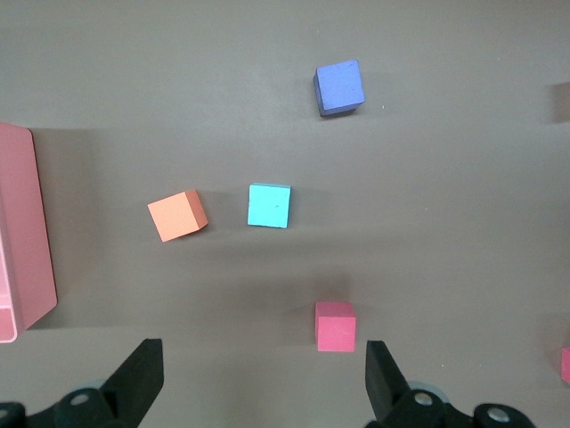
**If the resting block at 179,216 were pushed directly away from the blue block at 337,82, would it move to the left or right in the image? Answer in JSON.**
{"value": "left"}

**For someone opposite the camera, to bring the resting block at 179,216 closer to the blue block at 337,82, should I say move it to your left or right? Answer in JSON.**
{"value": "left"}

**Calling sorted(objects, key=lambda o: o.y) on pixel coordinates with y pointing down, which is last, the resting block at 179,216 or the blue block at 337,82? Answer in JSON.**
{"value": "the resting block"}

